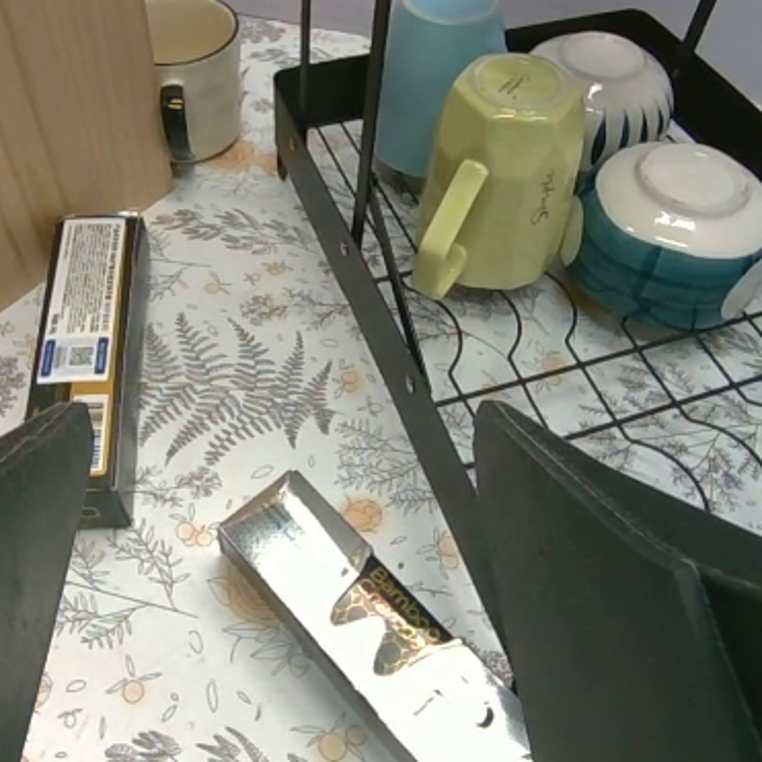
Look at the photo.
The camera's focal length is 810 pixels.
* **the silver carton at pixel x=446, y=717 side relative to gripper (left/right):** right
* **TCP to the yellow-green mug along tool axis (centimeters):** 22.8
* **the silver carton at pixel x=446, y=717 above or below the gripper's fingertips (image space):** below
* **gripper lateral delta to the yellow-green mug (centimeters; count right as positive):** 10.8
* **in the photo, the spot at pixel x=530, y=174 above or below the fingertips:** above
